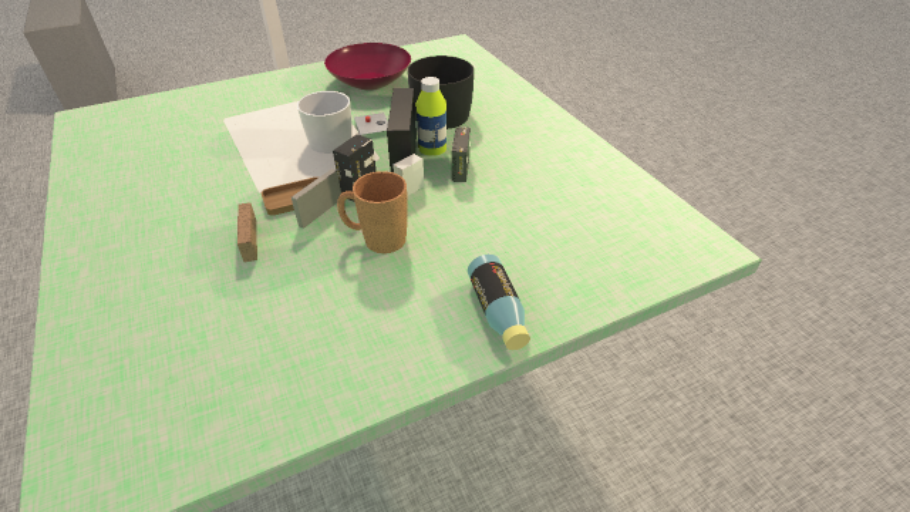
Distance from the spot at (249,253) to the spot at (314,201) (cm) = 12.5
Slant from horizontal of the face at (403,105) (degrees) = 0
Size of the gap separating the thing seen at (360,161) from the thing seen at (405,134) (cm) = 2.5
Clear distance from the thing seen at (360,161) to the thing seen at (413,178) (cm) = 3.8
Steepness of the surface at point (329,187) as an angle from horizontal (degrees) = 89
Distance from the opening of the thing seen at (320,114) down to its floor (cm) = 7.3
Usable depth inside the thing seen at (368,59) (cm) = 4.7
